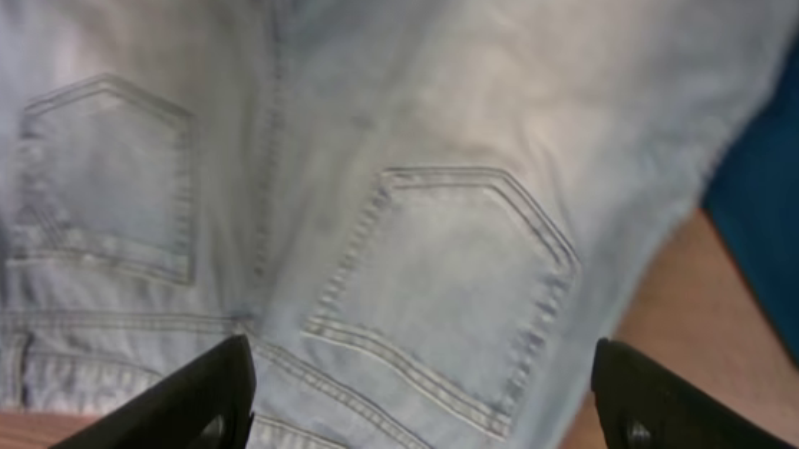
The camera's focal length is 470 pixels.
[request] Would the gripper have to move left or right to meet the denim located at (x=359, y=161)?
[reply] left
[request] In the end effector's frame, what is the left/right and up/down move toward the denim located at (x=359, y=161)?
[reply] left 46 millimeters, then down 31 millimeters
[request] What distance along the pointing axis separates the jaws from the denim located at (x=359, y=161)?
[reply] 192 millimeters
